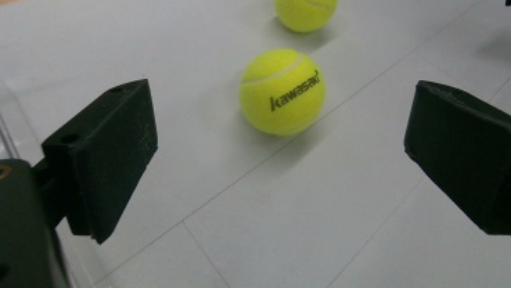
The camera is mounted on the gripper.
Is the tennis ball at <283, 82>'s width under 10 cm?
Answer: Yes
depth of the tennis ball at <283, 82>
Give it in cm. Number only.
Answer: 20.5
